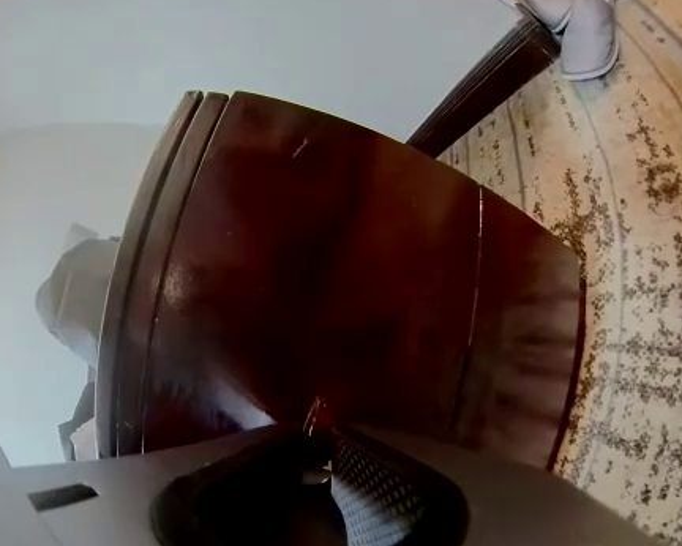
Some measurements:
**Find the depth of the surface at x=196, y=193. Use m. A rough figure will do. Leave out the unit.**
0.10

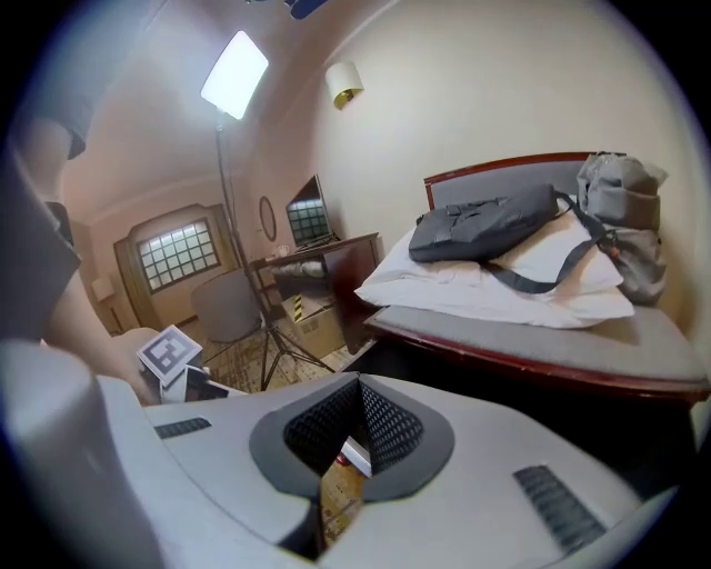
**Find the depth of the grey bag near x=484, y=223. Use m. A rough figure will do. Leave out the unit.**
0.36

